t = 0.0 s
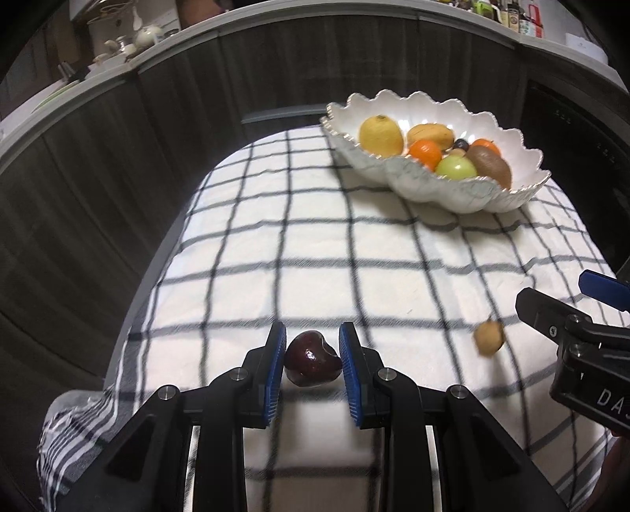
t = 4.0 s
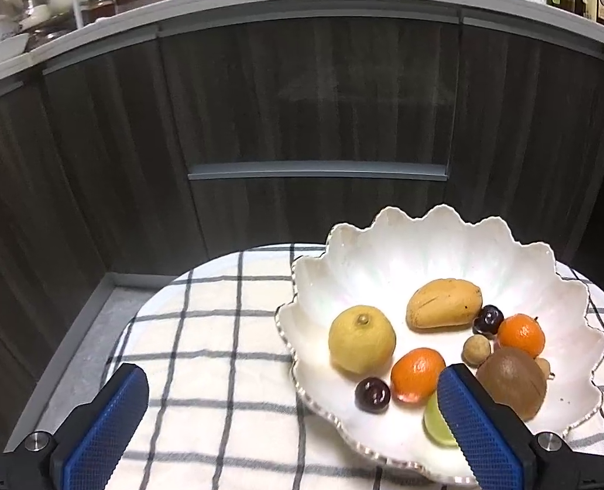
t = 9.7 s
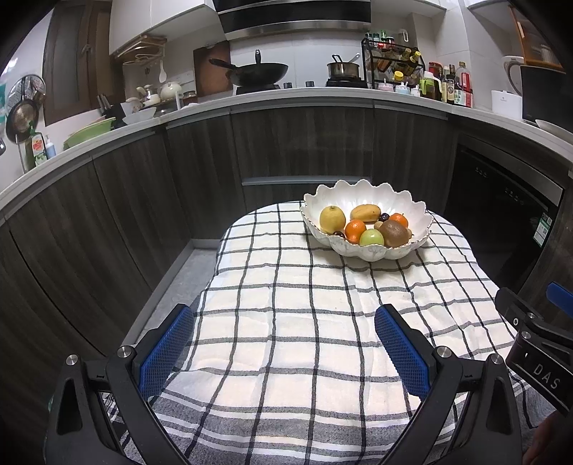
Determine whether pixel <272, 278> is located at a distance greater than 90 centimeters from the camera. no
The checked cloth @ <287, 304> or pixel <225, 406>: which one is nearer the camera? pixel <225, 406>
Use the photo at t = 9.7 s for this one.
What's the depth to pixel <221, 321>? about 31.1 centimeters
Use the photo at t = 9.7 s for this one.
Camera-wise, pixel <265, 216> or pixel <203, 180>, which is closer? pixel <265, 216>
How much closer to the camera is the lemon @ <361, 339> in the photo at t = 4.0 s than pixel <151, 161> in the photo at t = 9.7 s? 58.4 centimeters
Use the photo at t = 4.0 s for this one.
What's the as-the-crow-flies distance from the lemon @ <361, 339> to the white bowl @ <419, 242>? about 16.3 centimeters
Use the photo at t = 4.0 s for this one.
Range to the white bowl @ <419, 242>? about 37.6 centimeters
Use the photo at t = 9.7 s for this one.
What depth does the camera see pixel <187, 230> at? about 120.2 centimeters
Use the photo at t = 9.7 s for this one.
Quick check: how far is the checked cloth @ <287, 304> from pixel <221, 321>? about 10.6 centimeters
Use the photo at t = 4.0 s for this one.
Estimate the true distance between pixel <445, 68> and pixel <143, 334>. about 67.5 centimeters
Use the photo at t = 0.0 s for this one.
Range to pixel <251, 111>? about 67.6 centimeters
